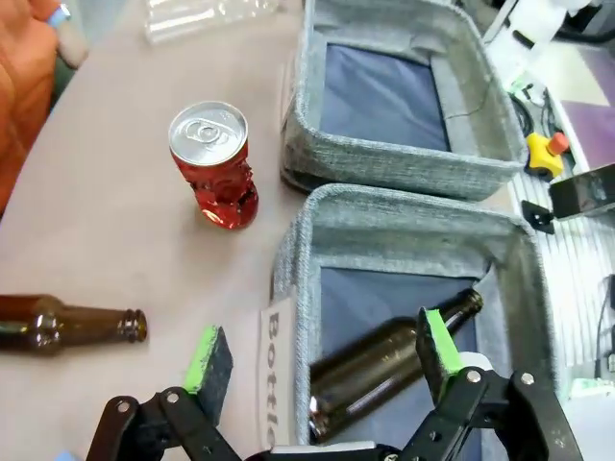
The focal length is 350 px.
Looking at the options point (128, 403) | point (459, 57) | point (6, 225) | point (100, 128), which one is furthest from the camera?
point (459, 57)

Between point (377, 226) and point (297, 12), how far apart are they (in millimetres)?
413

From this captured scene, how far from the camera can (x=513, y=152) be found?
29.7 cm

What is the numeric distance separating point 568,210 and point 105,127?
27.89 inches

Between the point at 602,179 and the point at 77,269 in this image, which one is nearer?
the point at 77,269

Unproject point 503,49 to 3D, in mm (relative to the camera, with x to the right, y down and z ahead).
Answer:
(452, -432, 635)

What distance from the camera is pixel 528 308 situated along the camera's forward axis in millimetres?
276

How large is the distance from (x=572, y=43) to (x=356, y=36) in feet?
2.970

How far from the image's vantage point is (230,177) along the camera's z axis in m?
0.236

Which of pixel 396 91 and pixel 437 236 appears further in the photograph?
pixel 396 91

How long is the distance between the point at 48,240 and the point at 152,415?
0.288 m

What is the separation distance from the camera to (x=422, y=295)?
31.7 centimetres

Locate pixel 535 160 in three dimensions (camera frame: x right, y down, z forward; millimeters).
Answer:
(461, -152, 588)

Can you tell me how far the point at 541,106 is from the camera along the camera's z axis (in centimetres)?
69.7

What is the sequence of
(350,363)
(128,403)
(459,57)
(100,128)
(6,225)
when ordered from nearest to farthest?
(128,403), (350,363), (6,225), (100,128), (459,57)

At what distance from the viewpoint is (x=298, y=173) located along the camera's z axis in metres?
0.328

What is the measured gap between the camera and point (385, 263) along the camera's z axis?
12.59 inches

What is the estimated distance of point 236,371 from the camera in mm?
267

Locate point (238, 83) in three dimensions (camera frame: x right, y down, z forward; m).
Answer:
(-0.085, -0.189, 0.397)

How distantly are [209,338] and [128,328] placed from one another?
14.8 centimetres

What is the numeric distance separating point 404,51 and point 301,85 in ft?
0.852

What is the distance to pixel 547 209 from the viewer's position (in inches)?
22.85

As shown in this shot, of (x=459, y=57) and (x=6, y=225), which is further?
(x=459, y=57)
